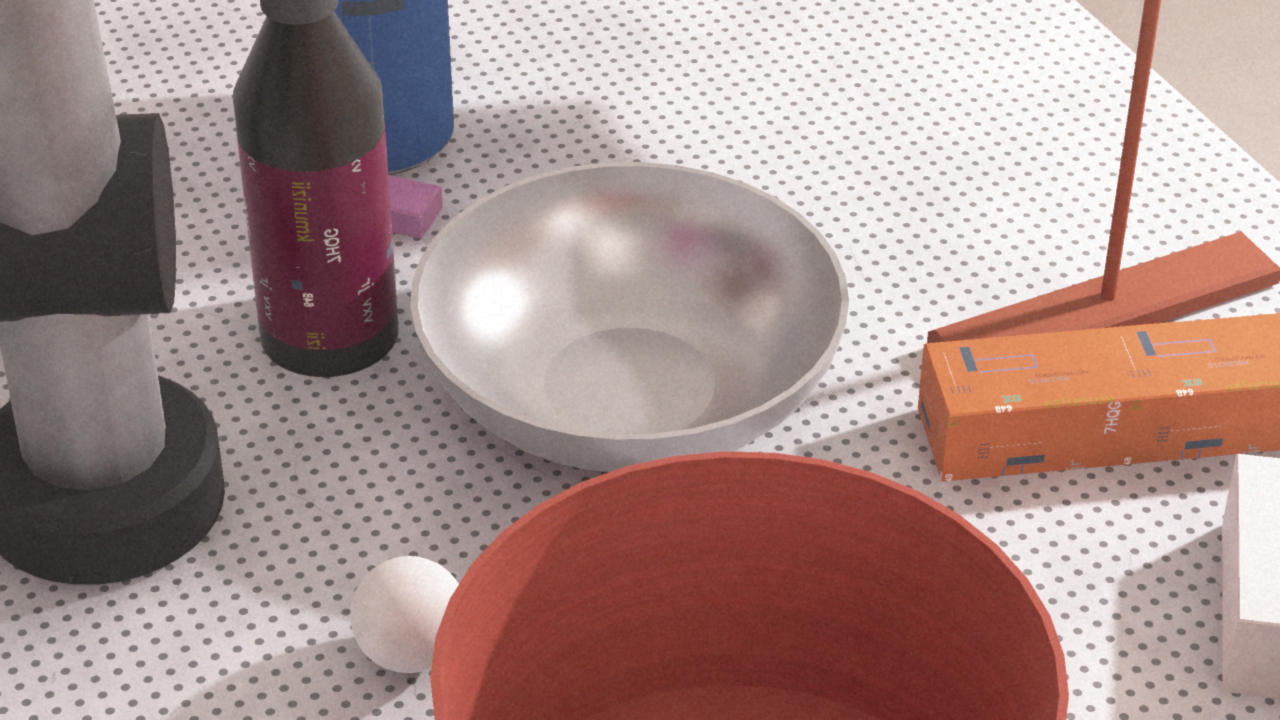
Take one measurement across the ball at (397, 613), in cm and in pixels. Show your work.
Actual size ~ 4.1 cm
Endpoints: (381, 666), (416, 557)
Size in the image = sqrt((416 - 381)**2 + (666 - 557)**2) = 114 px
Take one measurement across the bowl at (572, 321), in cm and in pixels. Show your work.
Actual size ~ 17.6 cm
Endpoints: (421, 347), (845, 276)
Size in the image = sqrt((845 - 421)**2 + (347 - 276)**2) = 430 px
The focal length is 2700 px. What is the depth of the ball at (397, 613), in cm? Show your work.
Distance from the camera = focal length * actual size / size in the image = 2700 * 4.1 / 114 = 97.1 cm
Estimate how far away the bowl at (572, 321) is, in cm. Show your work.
Distance from the camera = focal length * actual size / size in the image = 2700 * 17.6 / 430 = 110.5 cm
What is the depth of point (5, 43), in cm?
86.7
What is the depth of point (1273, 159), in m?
2.42
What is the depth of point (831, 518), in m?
0.93
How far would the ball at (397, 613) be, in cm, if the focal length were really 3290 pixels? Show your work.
Distance from the camera = focal length * actual size / size in the image = 3290 * 4.1 / 114 = 118.3 cm
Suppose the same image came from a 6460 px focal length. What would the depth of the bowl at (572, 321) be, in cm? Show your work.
Distance from the camera = focal length * actual size / size in the image = 6460 * 17.6 / 430 = 264.4 cm
